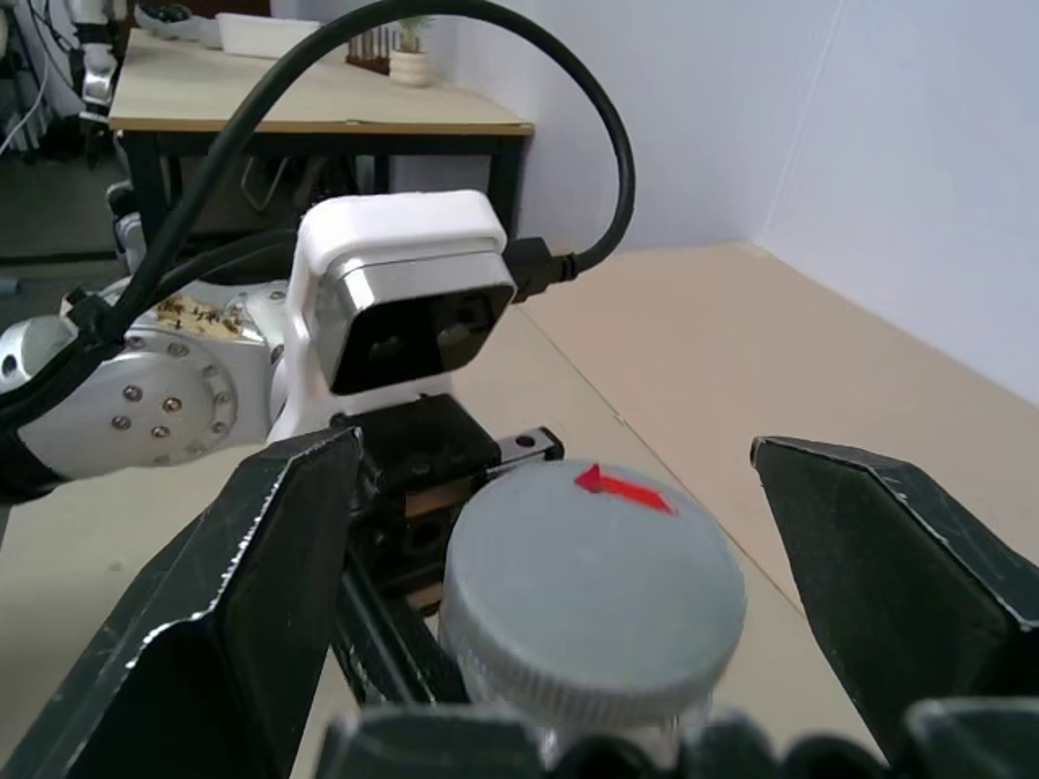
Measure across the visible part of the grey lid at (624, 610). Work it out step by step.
Physical span ≈ 4.4 cm
Edges: (443, 586), (742, 627)
Apparent span = √((742 - 443)² + (627 - 586)²) = 302 px
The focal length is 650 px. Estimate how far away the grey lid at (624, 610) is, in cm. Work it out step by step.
Depth = focal length · physical span / apparent span = 650 · 4.4 / 302 = 9.5 cm
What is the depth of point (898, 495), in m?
0.07
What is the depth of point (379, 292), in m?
0.13
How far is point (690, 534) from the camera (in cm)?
10.4
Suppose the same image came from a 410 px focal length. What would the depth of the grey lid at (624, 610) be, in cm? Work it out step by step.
Depth = focal length · physical span / apparent span = 410 · 4.4 / 302 = 6.0 cm
